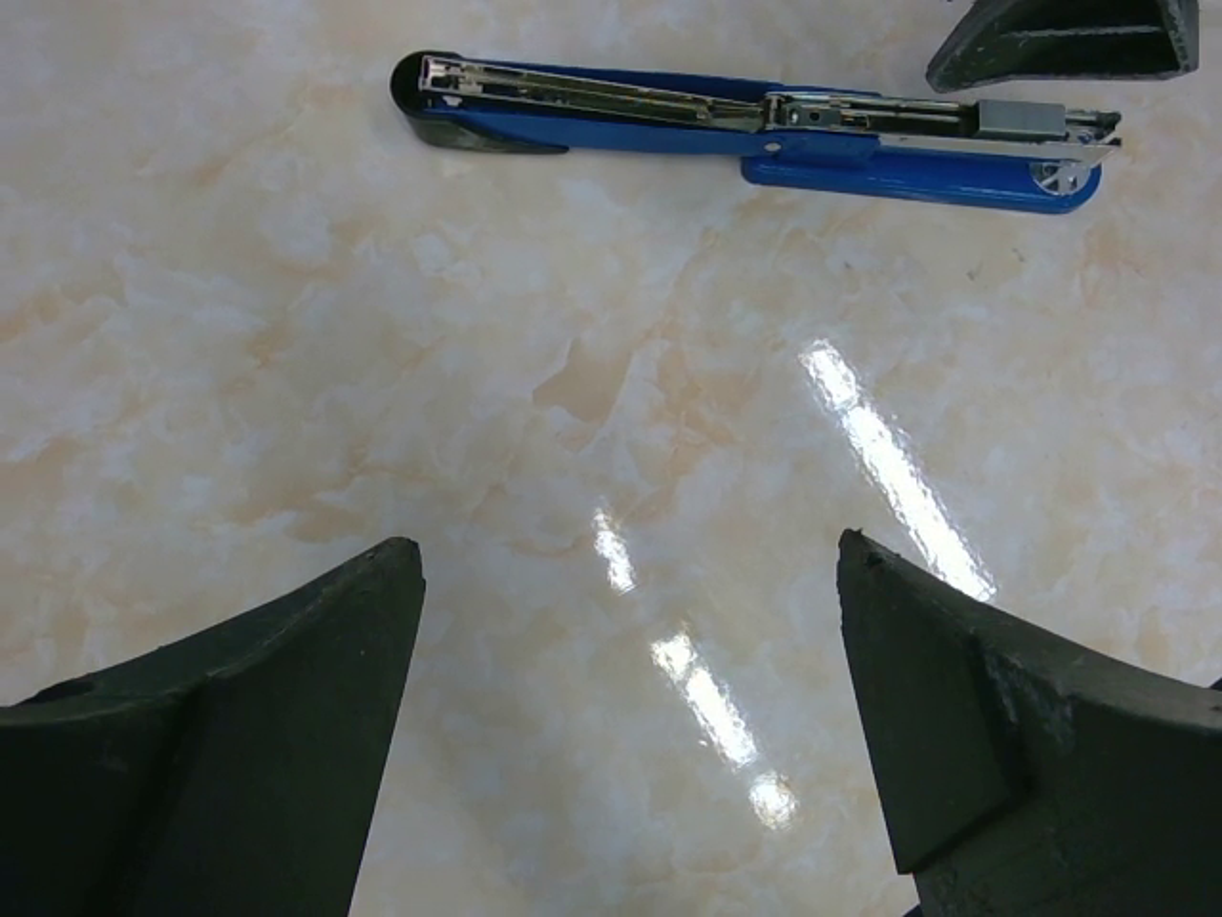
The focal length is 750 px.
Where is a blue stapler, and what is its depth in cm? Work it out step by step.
Location: (999, 153)
Edge pixels: (397, 103), (1099, 163)
Span in pixels = √((1099 - 397)² + (163 - 103)²) = 705 px
True span ≈ 27.6 cm
Distance from the camera = focal length · true span / span in pixels = 750 · 27.6 / 705 = 29.4 cm
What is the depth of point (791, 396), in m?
0.302
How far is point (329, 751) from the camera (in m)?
0.105
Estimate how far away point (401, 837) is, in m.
0.276
